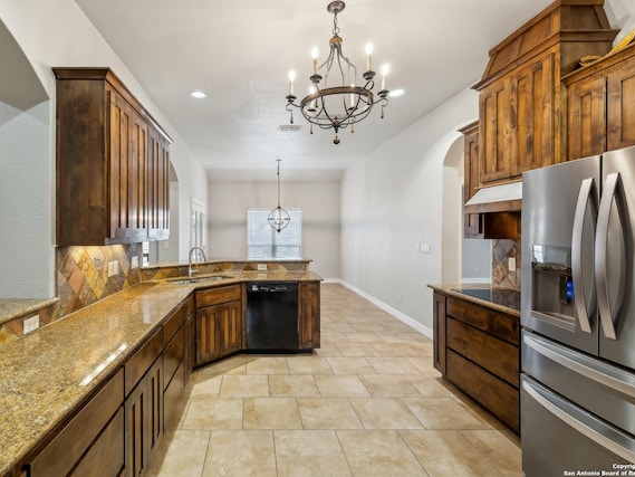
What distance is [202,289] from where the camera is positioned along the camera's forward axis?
358 cm

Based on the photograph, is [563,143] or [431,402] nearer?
[563,143]

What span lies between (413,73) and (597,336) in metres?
3.00

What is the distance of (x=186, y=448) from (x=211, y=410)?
50cm

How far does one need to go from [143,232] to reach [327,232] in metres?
7.97

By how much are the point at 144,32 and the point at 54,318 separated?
2347 mm

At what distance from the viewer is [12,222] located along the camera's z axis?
206cm

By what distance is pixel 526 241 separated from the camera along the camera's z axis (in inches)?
87.0

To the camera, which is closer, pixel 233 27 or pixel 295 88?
pixel 233 27

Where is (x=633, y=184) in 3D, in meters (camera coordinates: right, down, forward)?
(1.32, -0.22, 1.55)

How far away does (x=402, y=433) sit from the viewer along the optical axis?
102 inches

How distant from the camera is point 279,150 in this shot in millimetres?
7187

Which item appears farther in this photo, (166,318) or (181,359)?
(181,359)

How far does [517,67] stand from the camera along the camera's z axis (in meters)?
2.84

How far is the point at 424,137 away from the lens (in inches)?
205

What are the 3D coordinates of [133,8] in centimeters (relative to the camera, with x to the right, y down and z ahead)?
(-137, -170, 258)

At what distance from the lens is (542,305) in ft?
6.92

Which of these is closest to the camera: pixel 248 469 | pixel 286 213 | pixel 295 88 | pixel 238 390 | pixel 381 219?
pixel 248 469

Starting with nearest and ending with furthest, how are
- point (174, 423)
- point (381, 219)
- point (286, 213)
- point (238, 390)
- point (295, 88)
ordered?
point (174, 423)
point (238, 390)
point (295, 88)
point (381, 219)
point (286, 213)

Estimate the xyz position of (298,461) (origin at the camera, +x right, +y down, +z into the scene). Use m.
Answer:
(-0.12, 1.41, 2.24)

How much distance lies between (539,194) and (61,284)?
294 cm

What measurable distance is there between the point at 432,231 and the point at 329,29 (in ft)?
9.77

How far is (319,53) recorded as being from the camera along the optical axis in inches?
129
